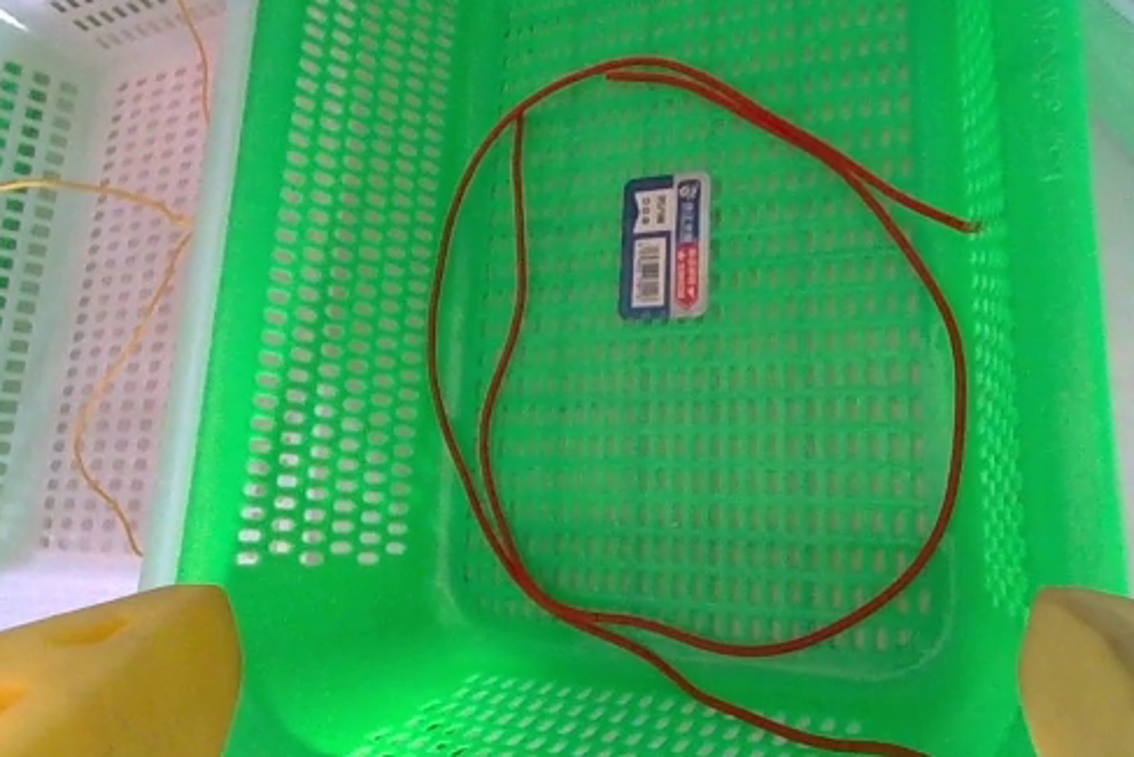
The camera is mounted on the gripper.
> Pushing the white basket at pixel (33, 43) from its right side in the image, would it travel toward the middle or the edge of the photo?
the edge
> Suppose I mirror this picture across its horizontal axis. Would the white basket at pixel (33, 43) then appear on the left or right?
left
